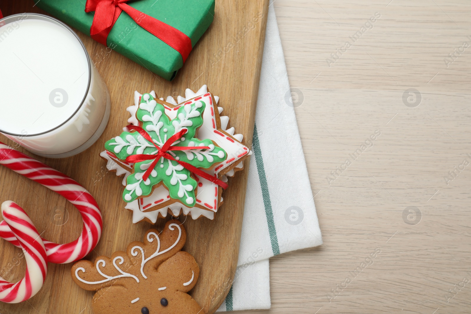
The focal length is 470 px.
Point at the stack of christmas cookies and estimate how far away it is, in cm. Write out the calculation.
Location: (175, 156)
Endpoints: (124, 199), (221, 112)
Span in pixels = √((221 − 124)² + (199 − 112)²) = 130 px
True span ≈ 10.2 cm
Distance = focal length × true span ÷ span in pixels = 470 × 10.2 ÷ 130 = 36.9 cm
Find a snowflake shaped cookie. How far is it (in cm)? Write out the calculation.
Location: (205, 187)
Endpoints: (137, 222), (222, 109)
Span in pixels = √((222 − 137)² + (222 − 109)²) = 141 px
True span ≈ 11.6 cm
Distance = focal length × true span ÷ span in pixels = 470 × 11.6 ÷ 141 = 38.7 cm
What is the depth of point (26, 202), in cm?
41.9
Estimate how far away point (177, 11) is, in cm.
40.7
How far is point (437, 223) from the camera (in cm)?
47.1
